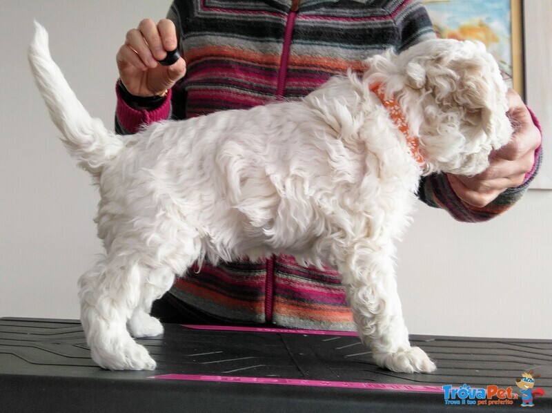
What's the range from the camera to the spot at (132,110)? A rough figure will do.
43 inches

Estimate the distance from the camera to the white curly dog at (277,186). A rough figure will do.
37 inches

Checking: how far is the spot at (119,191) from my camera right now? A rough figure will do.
37 inches

